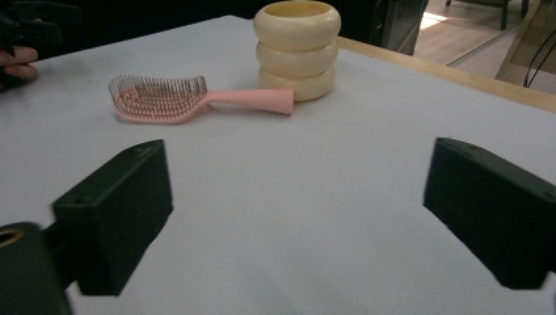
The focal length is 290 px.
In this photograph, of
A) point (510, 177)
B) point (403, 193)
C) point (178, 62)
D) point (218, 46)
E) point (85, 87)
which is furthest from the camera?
point (218, 46)

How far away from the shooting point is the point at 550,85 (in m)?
1.244

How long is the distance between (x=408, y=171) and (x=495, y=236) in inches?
7.87

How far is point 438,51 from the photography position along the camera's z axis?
228.5cm

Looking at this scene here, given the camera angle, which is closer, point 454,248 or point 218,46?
point 454,248

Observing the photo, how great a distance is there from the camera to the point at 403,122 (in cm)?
32.0

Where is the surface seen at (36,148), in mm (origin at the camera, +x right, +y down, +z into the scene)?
(-263, -9, 308)

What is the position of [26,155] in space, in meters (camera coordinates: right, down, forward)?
(-0.265, -0.002, 0.300)

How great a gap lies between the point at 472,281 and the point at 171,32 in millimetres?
656

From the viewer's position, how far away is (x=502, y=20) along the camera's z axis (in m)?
2.717

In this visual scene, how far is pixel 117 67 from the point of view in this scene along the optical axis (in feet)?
1.545

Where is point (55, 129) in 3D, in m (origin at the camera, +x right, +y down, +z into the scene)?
(-0.264, -0.033, 0.337)

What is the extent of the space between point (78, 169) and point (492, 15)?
395.3 cm

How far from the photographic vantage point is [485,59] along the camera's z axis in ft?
6.953

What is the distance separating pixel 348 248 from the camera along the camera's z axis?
0.666 feet

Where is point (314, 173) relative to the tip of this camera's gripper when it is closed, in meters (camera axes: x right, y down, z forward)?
(0.025, 0.009, 0.151)

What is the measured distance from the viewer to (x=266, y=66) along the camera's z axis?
347 millimetres

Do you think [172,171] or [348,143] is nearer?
[172,171]

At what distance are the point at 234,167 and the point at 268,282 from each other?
0.119 metres

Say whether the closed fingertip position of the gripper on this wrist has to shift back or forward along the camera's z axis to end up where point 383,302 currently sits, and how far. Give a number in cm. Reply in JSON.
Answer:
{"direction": "forward", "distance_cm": 6.1}

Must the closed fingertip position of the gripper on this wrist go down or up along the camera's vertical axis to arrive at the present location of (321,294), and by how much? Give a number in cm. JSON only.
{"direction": "down", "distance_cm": 8.0}

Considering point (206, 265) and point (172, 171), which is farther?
point (172, 171)

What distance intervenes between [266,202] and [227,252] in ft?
0.174

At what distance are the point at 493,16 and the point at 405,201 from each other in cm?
377.9

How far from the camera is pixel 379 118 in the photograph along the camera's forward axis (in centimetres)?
32.8

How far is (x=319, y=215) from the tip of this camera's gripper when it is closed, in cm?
12.3

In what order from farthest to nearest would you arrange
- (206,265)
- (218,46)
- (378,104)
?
(218,46) > (378,104) > (206,265)
